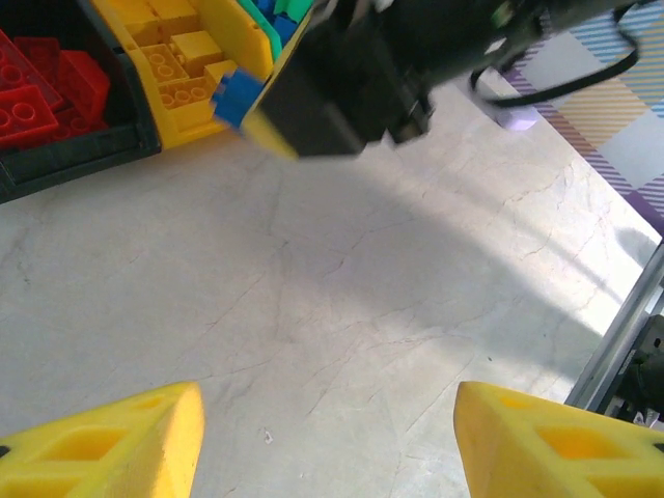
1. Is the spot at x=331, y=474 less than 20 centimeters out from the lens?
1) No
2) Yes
1
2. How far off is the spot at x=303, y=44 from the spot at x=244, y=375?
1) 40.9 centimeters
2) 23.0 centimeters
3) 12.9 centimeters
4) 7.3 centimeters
2
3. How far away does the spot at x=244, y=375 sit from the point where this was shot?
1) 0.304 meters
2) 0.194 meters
1
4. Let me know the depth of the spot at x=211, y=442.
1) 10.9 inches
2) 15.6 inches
1
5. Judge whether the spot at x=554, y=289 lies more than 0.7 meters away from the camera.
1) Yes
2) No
2
